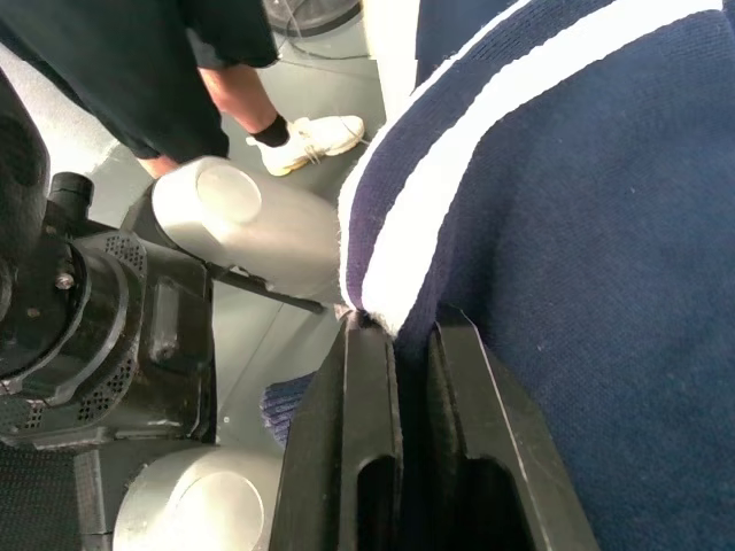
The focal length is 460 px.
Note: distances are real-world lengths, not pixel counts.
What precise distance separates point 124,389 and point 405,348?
0.237m

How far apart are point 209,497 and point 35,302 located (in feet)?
0.457

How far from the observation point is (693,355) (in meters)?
0.087

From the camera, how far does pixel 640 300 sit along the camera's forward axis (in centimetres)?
9.2

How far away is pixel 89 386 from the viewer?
0.846 ft

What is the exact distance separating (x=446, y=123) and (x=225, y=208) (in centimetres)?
29.8

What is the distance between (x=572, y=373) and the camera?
0.290ft

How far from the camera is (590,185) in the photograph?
4.00 inches

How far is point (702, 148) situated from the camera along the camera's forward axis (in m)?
0.102

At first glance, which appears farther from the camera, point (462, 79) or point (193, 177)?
point (193, 177)

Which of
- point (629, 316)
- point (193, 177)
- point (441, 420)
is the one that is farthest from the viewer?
point (193, 177)

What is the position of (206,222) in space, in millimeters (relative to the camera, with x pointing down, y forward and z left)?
(-41, 346, 118)

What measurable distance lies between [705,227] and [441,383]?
72 mm

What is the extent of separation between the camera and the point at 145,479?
0.896ft

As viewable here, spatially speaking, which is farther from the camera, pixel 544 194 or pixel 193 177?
pixel 193 177

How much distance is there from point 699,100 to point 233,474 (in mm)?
277

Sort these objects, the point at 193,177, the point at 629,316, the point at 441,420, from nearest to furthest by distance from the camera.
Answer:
the point at 441,420, the point at 629,316, the point at 193,177

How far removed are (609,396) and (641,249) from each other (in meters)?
0.033

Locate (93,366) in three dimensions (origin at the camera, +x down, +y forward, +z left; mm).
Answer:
(52, 256, 152)

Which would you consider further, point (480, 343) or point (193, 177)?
point (193, 177)

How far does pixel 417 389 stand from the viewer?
0.253ft

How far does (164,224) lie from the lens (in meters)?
0.357

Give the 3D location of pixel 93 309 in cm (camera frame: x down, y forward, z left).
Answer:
(1.9, 24.9, 14.8)
